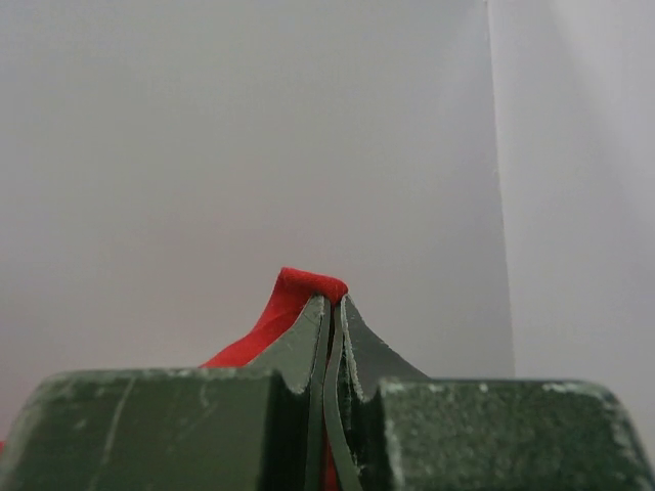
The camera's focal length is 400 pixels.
depth at the spot at pixel <264, 143>	71.8cm.
proximity winner the spot at pixel <577, 447> vs the spot at pixel <381, 252>	The spot at pixel <577, 447>.
d(the spot at pixel <381, 252>, the spot at pixel <577, 447>)	75.6cm.
depth of the spot at pixel <328, 61>	67.9cm.
the spot at pixel <263, 227> camera distance	76.5cm.
the spot at pixel <229, 318> depth (from camera)	82.3cm.
